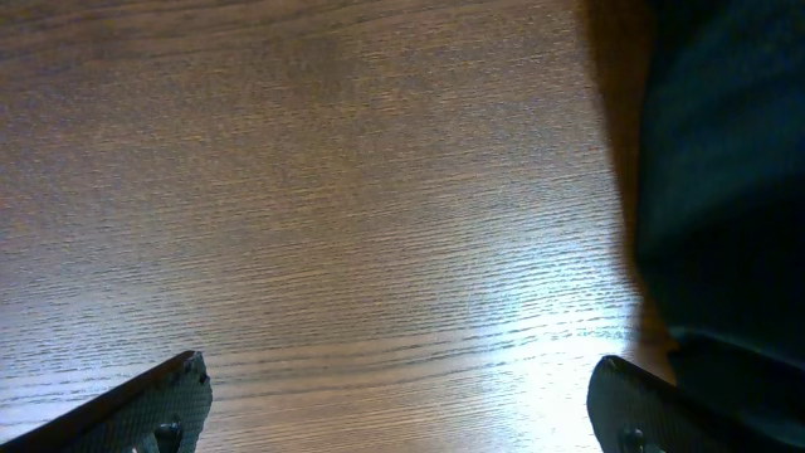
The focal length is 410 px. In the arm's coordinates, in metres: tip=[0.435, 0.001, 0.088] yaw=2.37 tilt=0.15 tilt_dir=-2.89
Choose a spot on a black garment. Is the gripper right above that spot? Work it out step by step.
Black garment: pixel (722, 134)
Where the gripper would land: (383, 236)
Error right in the picture ≈ 0.124 m
Error up in the picture ≈ 0.048 m
Picture right, in the arm's axes = (cos(yaw), sin(yaw)) = (cos(2.37), sin(2.37)) = (-0.717, 0.697)
Picture up, in the arm's axes = (-sin(yaw), cos(yaw)) = (-0.697, -0.717)
Move = error right × picture right + error up × picture up = 0.124 × (-0.717, 0.697) + 0.048 × (-0.697, -0.717) = (-0.122, 0.052) m
Target = tip + move = (0.435, 0.001) + (-0.122, 0.052) = (0.313, 0.053) m
Length of the move = √((-0.122)² + 0.052²) = 0.133 m
Lined up (within 0.02 m)? 0.133 ≥ 0.02, so no
